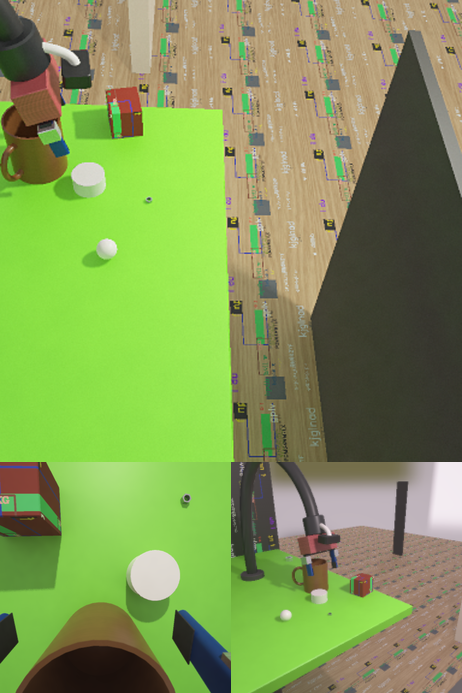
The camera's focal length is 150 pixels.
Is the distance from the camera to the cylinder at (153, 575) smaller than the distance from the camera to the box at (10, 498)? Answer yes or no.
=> No
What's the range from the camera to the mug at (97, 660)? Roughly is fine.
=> 172 millimetres
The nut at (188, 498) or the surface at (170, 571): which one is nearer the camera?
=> The surface at (170, 571)
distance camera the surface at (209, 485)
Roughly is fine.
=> 182 millimetres
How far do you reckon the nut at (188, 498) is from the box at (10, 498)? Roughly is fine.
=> 180 millimetres
